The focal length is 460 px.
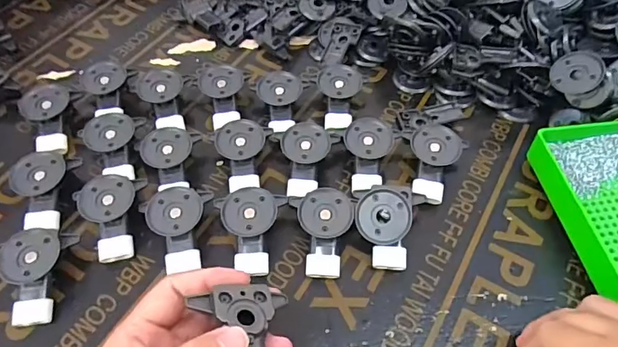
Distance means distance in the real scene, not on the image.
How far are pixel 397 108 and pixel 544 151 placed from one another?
140 mm

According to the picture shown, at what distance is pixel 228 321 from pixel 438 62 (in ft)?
1.062

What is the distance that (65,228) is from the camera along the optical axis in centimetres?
37.9

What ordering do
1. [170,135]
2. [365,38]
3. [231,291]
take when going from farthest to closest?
[365,38]
[170,135]
[231,291]

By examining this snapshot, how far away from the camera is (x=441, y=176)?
0.398 meters

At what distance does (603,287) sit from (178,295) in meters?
0.297

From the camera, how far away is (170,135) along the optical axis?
40.0 centimetres

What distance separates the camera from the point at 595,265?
33.8 centimetres

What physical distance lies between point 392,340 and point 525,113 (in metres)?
0.266

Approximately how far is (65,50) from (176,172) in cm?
23.4

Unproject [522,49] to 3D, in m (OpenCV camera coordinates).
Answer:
(0.205, -0.119, 0.440)

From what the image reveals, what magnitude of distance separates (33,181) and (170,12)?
0.267 m

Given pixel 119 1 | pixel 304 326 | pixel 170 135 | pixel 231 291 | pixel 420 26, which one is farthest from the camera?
pixel 119 1

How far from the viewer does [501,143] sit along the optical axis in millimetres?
432

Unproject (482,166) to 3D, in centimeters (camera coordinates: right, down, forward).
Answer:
(15.9, -0.6, 41.8)

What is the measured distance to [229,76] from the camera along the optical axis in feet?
1.463

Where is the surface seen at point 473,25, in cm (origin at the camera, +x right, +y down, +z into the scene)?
(16.9, -15.2, 47.1)

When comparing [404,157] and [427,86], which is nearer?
[404,157]

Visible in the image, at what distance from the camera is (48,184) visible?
0.381m

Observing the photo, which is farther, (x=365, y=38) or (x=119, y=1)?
(x=119, y=1)

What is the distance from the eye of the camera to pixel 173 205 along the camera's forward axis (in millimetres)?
364

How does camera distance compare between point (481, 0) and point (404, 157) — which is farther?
point (481, 0)

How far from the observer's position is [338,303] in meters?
0.346
